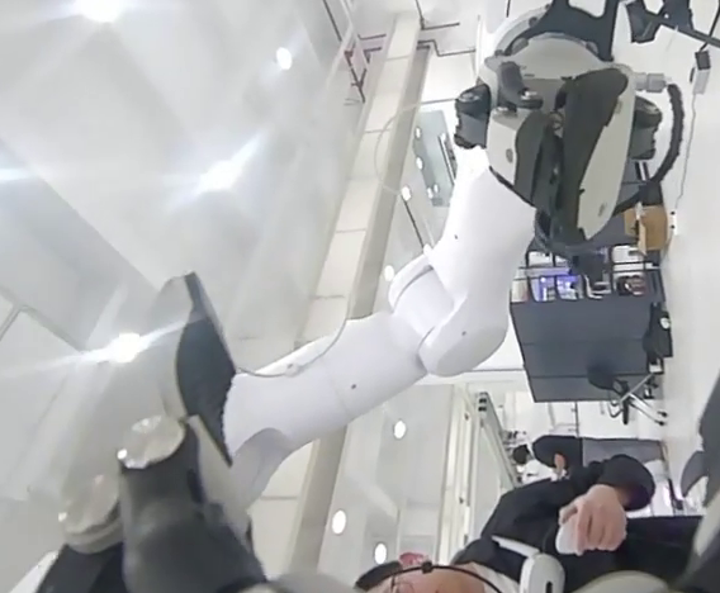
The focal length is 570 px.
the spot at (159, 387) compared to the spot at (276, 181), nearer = The spot at (159, 387)
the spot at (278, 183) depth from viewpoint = 17 ft
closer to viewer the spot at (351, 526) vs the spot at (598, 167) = The spot at (598, 167)
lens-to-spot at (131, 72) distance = 14 ft
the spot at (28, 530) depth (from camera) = 14 ft
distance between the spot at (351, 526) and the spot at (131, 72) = 13 ft
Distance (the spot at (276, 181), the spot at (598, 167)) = 17 ft
